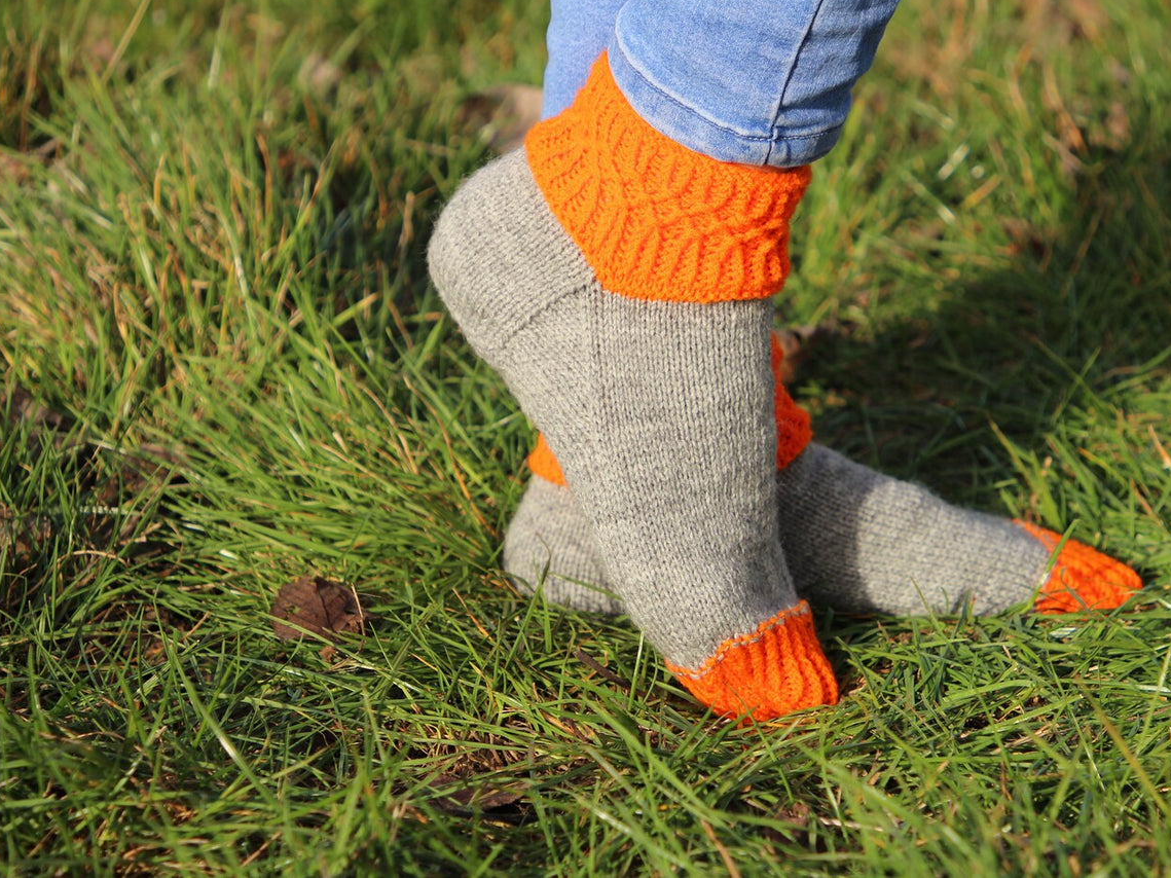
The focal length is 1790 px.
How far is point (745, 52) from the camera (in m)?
0.620
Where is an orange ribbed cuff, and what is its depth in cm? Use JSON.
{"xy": [661, 204], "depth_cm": 65.8}
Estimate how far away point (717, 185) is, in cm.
65.3
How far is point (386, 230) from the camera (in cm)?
94.4
